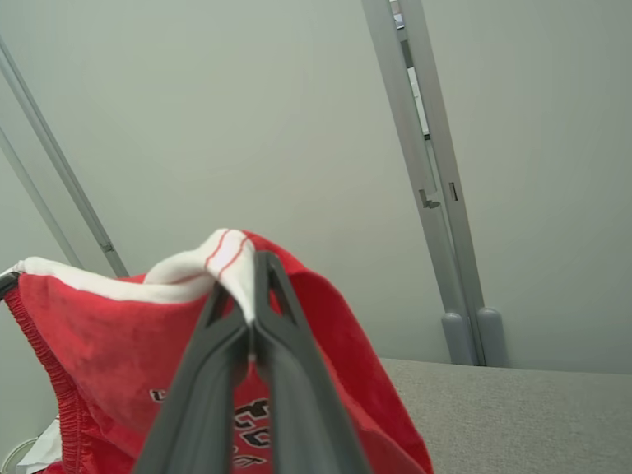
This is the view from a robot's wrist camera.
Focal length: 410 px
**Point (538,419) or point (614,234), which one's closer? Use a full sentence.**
Comparing point (614,234) and point (538,419), the smaller distance from the camera belongs to point (538,419).

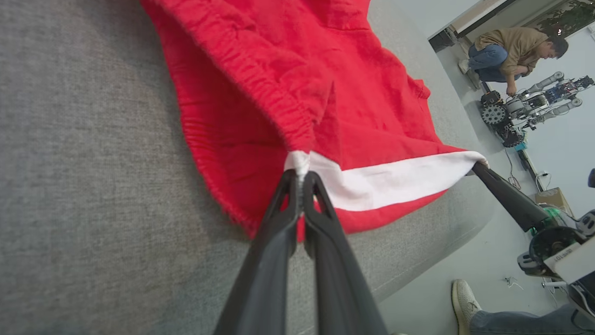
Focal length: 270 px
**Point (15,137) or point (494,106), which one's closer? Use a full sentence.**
Comparing point (494,106) and point (15,137), the smaller distance from the camera belongs to point (15,137).

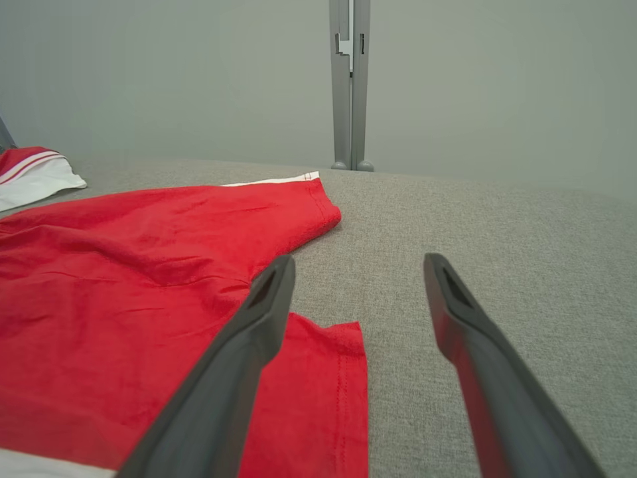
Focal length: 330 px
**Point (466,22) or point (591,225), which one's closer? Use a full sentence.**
Comparing point (591,225) and point (466,22), the smaller distance from the camera belongs to point (591,225).

